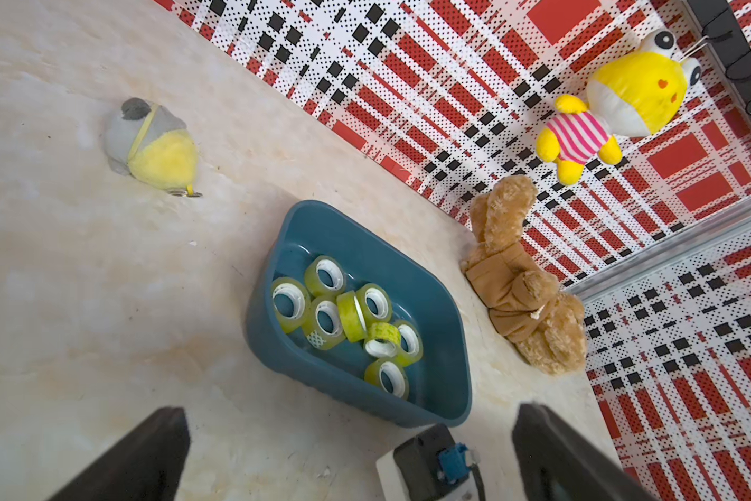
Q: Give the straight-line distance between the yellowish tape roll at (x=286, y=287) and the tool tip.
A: 27.1 centimeters
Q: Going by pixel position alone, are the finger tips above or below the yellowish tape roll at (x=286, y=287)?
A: below
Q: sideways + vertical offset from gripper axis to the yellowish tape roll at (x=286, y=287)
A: 6.3 centimeters to the left, then 12.8 centimeters down
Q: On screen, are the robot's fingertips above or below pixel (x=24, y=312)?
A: below
